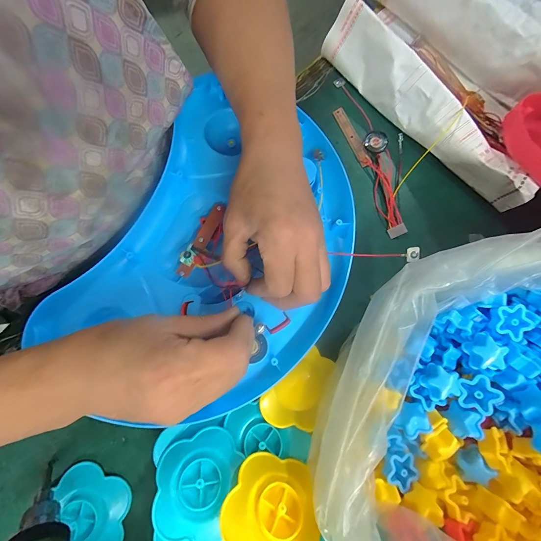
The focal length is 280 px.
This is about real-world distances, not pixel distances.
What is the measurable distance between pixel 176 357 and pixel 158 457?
0.493ft

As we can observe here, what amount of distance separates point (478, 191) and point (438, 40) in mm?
202

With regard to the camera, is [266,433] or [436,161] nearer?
[266,433]

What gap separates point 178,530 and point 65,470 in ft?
0.43

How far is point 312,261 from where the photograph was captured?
0.21 metres

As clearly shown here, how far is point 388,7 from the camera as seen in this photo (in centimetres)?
37.4

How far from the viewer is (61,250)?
0.688ft

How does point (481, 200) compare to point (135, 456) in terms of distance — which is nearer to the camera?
point (135, 456)

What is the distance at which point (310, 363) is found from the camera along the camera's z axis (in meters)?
0.28

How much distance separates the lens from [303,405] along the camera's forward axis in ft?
0.85

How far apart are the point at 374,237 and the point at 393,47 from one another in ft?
0.68

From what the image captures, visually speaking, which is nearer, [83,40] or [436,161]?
[83,40]

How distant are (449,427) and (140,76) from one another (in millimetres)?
324

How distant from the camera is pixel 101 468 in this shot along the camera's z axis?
0.855 feet

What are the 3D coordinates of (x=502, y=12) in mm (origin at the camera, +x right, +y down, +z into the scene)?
(271, -302, 324)

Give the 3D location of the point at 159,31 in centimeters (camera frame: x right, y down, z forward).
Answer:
(-7.2, -15.6, 18.1)

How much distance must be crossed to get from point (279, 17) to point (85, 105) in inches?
7.48

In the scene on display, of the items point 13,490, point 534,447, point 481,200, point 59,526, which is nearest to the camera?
point 534,447

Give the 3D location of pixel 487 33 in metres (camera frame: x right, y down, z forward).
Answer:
(0.256, -0.279, 0.326)

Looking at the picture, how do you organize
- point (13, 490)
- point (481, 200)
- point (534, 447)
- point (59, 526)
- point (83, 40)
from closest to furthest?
point (83, 40) → point (534, 447) → point (59, 526) → point (13, 490) → point (481, 200)

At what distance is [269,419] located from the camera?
0.830 ft

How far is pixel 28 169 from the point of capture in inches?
6.47

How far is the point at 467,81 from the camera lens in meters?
0.37
